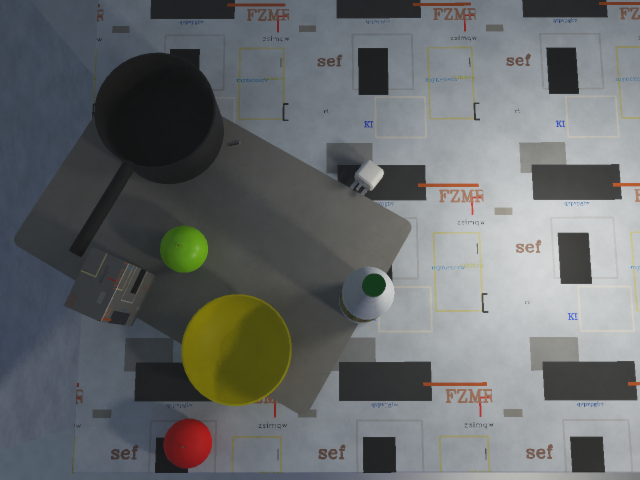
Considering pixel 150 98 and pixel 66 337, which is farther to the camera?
pixel 66 337

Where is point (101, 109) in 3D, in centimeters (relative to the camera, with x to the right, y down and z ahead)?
(-36.7, -21.9, 112.5)

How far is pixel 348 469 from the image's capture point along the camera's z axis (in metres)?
1.118

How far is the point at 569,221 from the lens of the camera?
3.888ft

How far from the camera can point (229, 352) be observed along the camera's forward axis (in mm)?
1146

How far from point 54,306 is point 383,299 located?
1.122 metres

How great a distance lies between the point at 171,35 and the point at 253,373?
0.638 metres

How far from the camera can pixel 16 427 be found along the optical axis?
5.004 feet

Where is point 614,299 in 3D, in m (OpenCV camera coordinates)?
(0.511, 0.103, 1.162)

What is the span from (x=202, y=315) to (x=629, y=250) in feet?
2.459

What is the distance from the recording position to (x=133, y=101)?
122.0 cm

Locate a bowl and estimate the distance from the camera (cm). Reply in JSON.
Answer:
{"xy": [236, 350], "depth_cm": 114.6}

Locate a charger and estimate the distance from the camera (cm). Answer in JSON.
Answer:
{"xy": [367, 176], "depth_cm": 115.6}

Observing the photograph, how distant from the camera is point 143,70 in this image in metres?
1.162

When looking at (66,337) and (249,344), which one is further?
(66,337)

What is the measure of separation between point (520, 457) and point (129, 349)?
686mm

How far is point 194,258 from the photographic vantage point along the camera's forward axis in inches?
43.83

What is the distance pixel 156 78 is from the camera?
3.947 feet

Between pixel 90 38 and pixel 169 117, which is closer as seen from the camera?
pixel 169 117
